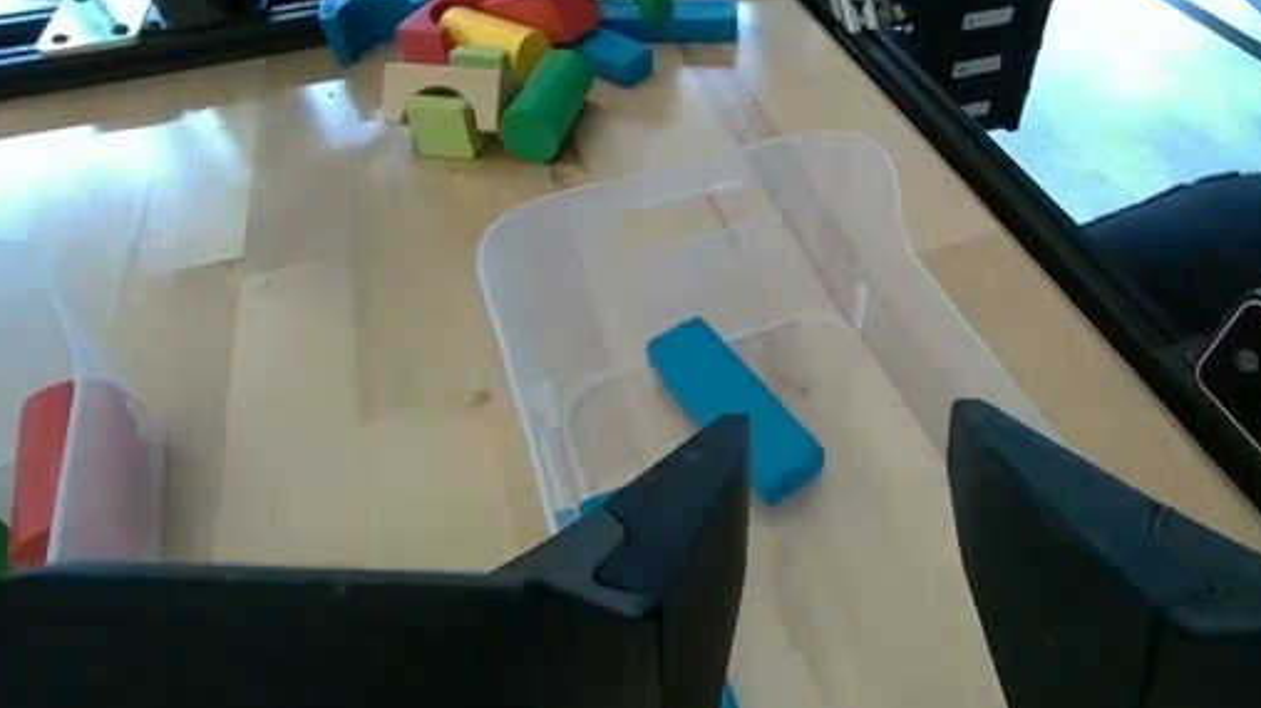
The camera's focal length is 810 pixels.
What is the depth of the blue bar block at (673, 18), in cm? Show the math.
True size ≈ 7.8 cm
Endpoints: (601, 18), (735, 18)
Apparent size = 735 - 601 = 134 px
Depth = focal length * true size / apparent size = 810 * 7.8 / 134 = 47.1 cm
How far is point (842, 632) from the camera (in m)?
0.242
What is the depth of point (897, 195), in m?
0.383
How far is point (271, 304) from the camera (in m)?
0.339
